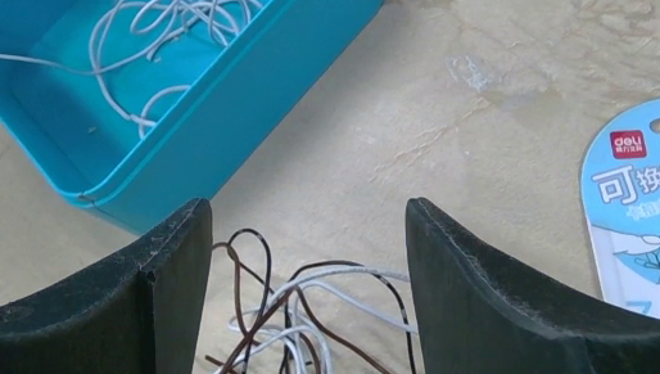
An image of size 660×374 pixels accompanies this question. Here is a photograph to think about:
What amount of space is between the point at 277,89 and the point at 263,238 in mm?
69

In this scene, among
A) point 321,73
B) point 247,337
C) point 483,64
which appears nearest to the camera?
point 247,337

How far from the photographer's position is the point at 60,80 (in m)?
0.330

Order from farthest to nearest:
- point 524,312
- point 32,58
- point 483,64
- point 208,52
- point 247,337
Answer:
point 32,58 > point 208,52 > point 483,64 > point 247,337 > point 524,312

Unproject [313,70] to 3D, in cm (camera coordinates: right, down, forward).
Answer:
(-0.8, -5.8, 27.1)

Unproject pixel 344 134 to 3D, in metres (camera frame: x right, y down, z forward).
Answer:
(0.007, -0.025, 0.263)

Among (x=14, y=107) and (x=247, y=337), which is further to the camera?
(x=14, y=107)

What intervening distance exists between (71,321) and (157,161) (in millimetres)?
167

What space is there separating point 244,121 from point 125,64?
0.111 m

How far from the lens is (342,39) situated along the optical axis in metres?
0.273

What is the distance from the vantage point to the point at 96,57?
12.91 inches

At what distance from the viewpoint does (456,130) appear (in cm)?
24.7

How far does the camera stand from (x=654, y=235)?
207 mm

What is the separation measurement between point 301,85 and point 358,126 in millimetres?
36

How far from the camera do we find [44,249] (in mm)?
290

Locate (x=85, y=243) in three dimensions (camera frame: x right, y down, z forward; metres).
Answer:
(-0.126, 0.029, 0.284)

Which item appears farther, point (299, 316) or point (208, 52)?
point (208, 52)

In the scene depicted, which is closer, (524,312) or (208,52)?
(524,312)

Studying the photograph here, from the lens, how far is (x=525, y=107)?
0.792 ft

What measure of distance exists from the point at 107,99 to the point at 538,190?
232 millimetres

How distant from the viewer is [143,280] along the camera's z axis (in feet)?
0.297

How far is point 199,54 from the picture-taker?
0.305m

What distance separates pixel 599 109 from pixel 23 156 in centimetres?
30.5
